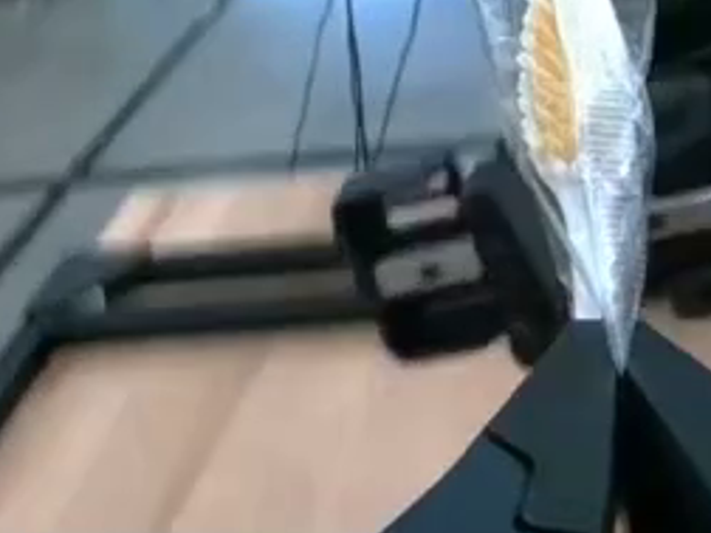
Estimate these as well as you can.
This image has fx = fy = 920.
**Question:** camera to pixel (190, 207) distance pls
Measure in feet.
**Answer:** The depth is 2.3 ft.

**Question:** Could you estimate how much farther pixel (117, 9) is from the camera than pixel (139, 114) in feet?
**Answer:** Pixel (117, 9) is farther by 3.0 ft.

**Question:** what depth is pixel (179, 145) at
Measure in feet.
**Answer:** Its depth is about 8.9 ft.

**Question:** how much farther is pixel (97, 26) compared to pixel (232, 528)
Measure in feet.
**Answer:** Just about 10.8 ft.

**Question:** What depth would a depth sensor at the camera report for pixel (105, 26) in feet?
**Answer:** Looks like 12.3 ft.

